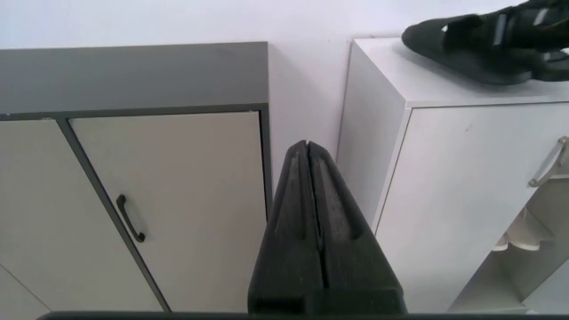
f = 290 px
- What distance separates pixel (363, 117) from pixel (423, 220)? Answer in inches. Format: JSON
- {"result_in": 7.7}
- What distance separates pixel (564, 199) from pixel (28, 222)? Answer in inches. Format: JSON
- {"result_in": 38.8}
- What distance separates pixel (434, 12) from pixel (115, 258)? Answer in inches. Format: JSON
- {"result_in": 27.7}
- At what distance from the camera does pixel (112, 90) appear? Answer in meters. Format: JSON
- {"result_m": 0.367}
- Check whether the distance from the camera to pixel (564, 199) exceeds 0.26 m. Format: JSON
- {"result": true}
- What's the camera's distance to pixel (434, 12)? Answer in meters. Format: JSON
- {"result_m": 0.513}
